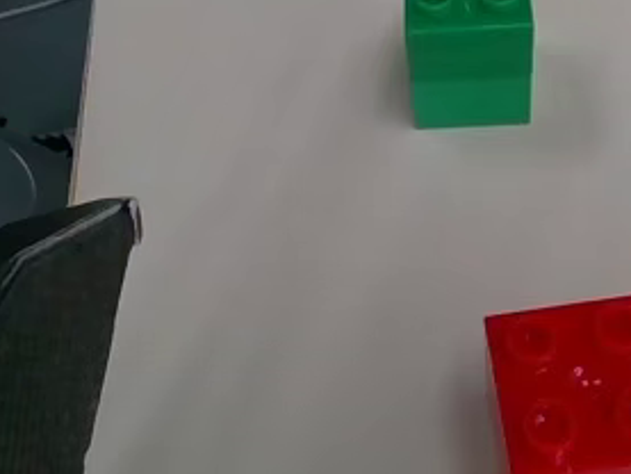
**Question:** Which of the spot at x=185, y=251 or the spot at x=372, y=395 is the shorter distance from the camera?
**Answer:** The spot at x=372, y=395 is closest.

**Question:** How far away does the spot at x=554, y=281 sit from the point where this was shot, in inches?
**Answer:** It's about 8.0 in away.

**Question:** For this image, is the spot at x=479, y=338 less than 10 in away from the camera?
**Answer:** yes

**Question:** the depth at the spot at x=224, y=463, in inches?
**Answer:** 7.6 in or so.

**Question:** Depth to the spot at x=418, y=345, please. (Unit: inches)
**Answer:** Somewhere near 7.9 in.

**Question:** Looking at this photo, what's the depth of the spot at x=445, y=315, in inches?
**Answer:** Approximately 8.0 in.

